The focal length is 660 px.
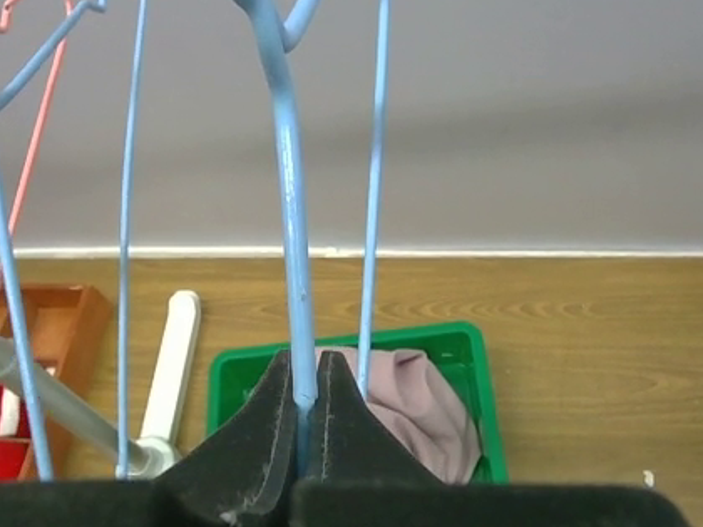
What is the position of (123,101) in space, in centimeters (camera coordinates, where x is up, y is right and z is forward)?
(14.4, -20.3, 58.1)

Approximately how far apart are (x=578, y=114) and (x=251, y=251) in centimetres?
37.7

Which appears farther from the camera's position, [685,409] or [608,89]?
[685,409]

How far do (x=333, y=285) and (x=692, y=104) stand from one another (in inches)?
14.58

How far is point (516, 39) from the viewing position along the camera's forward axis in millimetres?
486

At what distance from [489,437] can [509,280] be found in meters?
0.196

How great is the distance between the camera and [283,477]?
79mm

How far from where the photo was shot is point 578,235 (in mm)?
667

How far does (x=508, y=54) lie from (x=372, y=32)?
0.338ft

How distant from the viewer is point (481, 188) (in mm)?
625

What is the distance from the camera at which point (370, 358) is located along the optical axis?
0.565 metres

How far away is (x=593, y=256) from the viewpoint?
26.44 inches

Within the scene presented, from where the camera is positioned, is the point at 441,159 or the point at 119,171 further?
the point at 119,171

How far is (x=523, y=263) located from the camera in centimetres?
68.1

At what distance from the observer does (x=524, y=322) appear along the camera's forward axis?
644 mm

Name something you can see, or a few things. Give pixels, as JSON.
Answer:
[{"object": "light-blue hanger", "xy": [288, 191]}]

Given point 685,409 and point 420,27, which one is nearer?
point 420,27

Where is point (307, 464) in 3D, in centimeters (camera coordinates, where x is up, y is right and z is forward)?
(-2.6, -0.6, 8.5)
